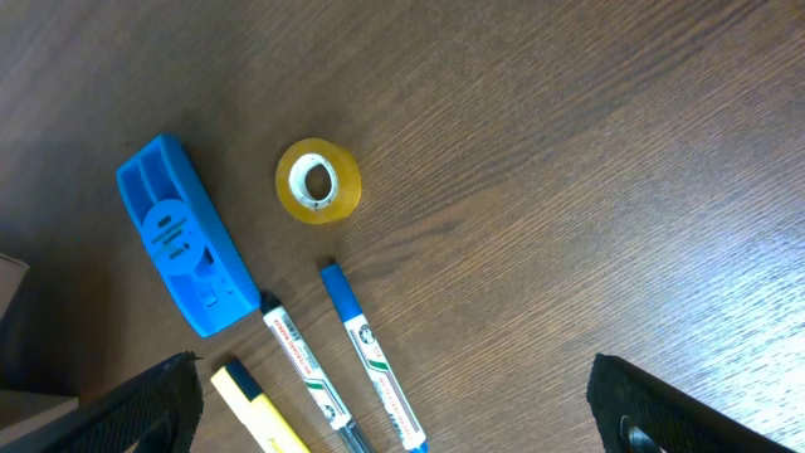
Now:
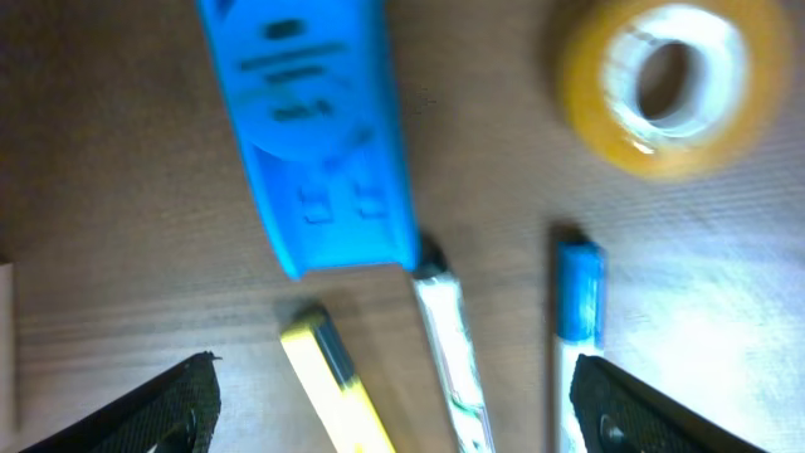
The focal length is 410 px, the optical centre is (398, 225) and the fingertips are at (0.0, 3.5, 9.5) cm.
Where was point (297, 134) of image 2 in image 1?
[181, 261]
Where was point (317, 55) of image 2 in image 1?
[178, 226]
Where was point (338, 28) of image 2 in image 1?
[183, 213]
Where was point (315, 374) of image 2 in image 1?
[232, 395]
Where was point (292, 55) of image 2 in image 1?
[169, 230]
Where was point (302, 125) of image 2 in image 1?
[181, 256]
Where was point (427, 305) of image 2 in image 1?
[271, 325]
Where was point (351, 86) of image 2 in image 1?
[193, 233]
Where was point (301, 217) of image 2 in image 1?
[203, 304]
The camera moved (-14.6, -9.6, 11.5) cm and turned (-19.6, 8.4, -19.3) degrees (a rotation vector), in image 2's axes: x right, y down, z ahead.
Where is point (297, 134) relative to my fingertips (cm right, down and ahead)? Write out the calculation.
Match in image 1: (181, 261)
Lens distortion: small
Without the rotation = (181, 261) rotated by (19.6, -8.4, 19.3) degrees = (106, 18)
Disparity in x = 106 - 297 = -191 px
Pixels from centre = 106 - 398 = -292 px
Depth = (focal length · move right - pixels from centre · move ahead) / disparity = (410 · (-14.6) - (-292) · 11.5) / (-191) = (-5986 - (-3358)) / (-191) = -2628 / (-191) = 13.8 cm
Right of the camera = (x - centre x) · depth / focal length = (297 - 398) · 13.8 / 410 = -3.4 cm
Down from the camera = (y - centre y) · depth / focal length = (134 - 225) · 13.8 / 410 = -3.1 cm
From the fingertips = (right, down, depth) - fingertips = (-3.4, -3.1, 13.8) - (0.0, 3.5, 9.5) = (-3.4, -6.6, 4.3) cm
Between the fingers? no
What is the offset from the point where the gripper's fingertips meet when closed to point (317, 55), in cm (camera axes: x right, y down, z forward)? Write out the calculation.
Match in image 1: (178, 226)
Lens distortion: small
Without the rotation = (178, 226) rotated by (19.6, -8.4, 19.3) degrees = (108, -28)
Disparity in x = 108 - 317 = -209 px
Pixels from centre = 108 - 398 = -290 px
Depth = (focal length · move right - pixels from centre · move ahead) / disparity = (410 · (-14.6) - (-290) · 11.5) / (-209) = (-5986 - (-3335)) / (-209) = -2651 / (-209) = 12.7 cm
Right of the camera = (x - centre x) · depth / focal length = (317 - 398) · 12.7 / 410 = -2.5 cm
Down from the camera = (y - centre y) · depth / focal length = (55 - 225) · 12.7 / 410 = -5.3 cm
From the fingertips = (right, down, depth) - fingertips = (-2.5, -5.3, 12.7) - (0.0, 3.5, 9.5) = (-2.5, -8.8, 3.2) cm
Between the fingers? no
